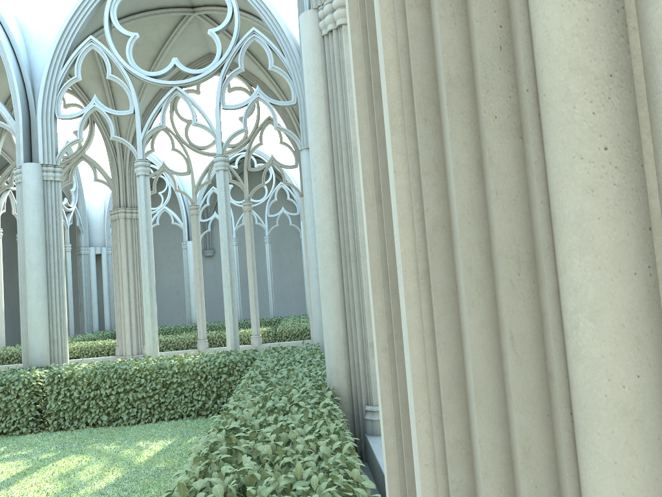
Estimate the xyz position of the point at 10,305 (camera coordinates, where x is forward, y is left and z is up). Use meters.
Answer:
(23.90, 13.36, -2.39)

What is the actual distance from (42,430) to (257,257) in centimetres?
1859

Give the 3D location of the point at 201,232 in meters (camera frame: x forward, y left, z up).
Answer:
(26.48, 5.99, 0.73)

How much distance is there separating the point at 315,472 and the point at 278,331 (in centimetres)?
1175

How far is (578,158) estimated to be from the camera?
29.4 inches

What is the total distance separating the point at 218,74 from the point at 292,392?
11498 mm

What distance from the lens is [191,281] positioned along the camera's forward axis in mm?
21846

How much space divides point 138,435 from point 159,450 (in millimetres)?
1007

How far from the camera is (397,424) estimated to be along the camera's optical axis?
4.20 feet

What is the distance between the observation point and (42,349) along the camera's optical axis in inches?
345

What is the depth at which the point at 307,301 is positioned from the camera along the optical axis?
18.5 metres

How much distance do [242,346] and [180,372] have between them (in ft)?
18.4

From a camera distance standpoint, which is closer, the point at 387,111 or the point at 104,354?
the point at 387,111

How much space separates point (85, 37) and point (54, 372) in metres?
5.83

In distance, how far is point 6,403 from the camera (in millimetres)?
8050

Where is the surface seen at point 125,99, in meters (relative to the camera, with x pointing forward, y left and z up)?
(13.39, 4.81, 3.48)

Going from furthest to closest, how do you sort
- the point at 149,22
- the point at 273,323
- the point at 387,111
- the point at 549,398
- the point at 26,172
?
the point at 273,323, the point at 149,22, the point at 26,172, the point at 387,111, the point at 549,398

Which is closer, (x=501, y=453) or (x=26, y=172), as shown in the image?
(x=501, y=453)

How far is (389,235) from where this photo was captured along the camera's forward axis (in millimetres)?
1298

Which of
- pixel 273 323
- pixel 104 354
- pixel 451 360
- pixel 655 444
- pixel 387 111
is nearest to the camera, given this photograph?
pixel 655 444

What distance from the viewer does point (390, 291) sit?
4.22 feet

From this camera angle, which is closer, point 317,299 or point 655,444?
point 655,444

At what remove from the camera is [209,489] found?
249 centimetres
